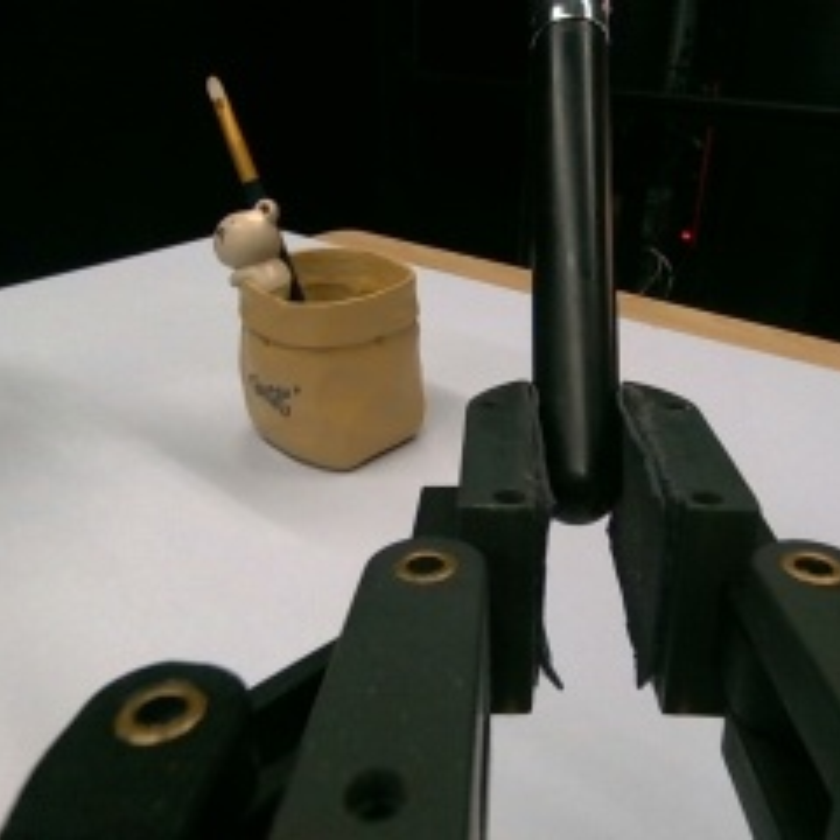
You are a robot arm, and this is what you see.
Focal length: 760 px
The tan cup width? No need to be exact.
To fit around the tan cup, the fingers should spread 0.07 metres.

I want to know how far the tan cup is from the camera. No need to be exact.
The tan cup is at a depth of 0.30 metres.

